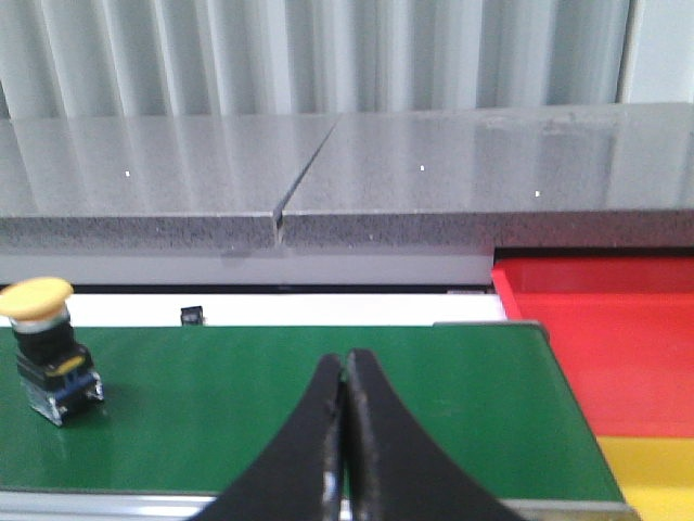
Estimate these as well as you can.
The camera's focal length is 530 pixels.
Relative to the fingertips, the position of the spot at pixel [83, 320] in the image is higher.
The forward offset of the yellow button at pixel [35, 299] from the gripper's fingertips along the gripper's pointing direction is 151 millimetres.
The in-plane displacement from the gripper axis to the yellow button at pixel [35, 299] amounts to 163 millimetres to the left and 51 millimetres down.
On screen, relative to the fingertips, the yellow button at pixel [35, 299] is higher.
